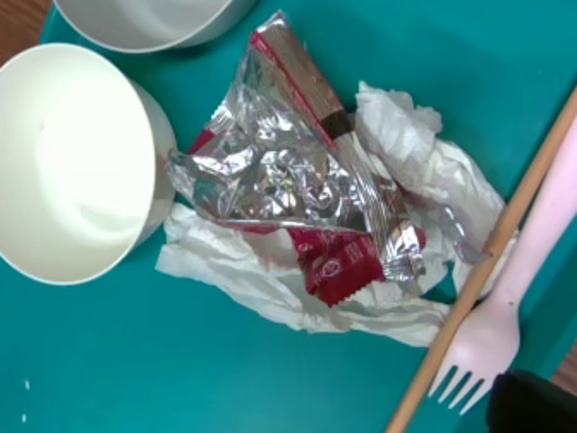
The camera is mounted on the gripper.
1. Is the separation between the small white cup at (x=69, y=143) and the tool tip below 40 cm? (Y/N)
Y
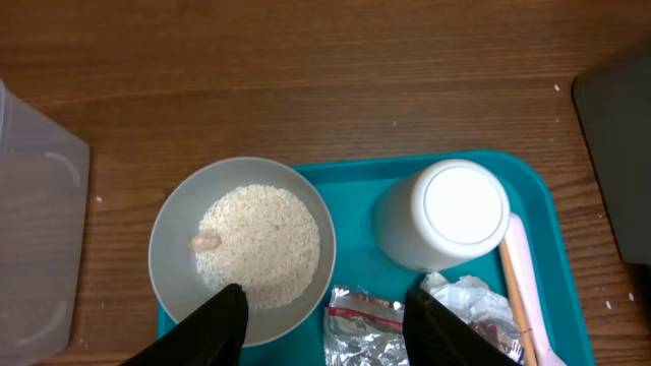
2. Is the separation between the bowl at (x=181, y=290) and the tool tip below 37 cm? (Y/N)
Y
